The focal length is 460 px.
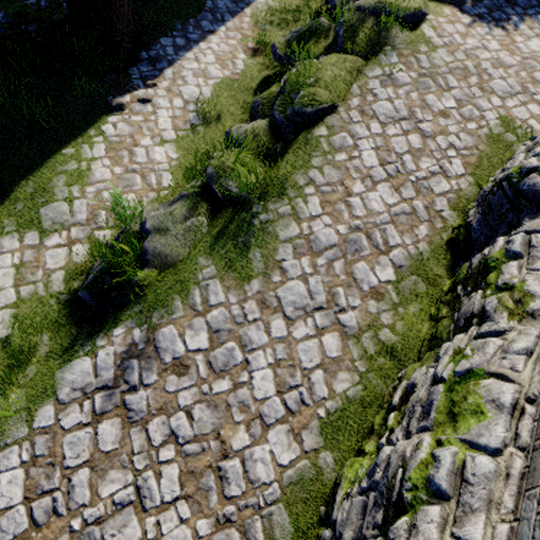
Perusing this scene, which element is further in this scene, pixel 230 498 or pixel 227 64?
pixel 227 64

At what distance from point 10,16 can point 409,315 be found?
929 centimetres

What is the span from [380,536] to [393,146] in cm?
582

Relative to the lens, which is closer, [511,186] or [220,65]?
[511,186]

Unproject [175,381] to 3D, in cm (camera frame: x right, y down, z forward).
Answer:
(-111, 131, 618)

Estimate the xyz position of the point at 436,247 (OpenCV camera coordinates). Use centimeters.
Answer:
(265, -37, 705)

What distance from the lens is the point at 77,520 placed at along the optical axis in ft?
18.7

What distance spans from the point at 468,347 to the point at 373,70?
6.13m

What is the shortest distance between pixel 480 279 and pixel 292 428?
2.93 meters

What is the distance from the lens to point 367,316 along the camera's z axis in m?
6.60

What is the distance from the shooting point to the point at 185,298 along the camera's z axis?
653 cm

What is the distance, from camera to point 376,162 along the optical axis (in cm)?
761

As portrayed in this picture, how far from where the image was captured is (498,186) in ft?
19.5

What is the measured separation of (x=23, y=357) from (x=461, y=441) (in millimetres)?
5393

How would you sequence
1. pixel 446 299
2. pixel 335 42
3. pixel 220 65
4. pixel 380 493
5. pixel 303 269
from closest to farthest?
pixel 380 493 < pixel 446 299 < pixel 303 269 < pixel 335 42 < pixel 220 65

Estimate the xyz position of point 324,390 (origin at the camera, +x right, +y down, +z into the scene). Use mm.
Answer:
(739, 1493, 6221)

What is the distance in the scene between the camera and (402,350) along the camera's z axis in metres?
6.20

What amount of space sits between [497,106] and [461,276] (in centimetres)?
448

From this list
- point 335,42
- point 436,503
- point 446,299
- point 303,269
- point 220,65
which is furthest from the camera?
point 220,65

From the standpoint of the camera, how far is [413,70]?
8548 mm

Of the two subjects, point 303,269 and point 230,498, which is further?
point 303,269

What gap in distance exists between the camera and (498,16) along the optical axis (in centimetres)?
988

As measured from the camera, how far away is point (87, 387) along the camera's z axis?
6.12 m
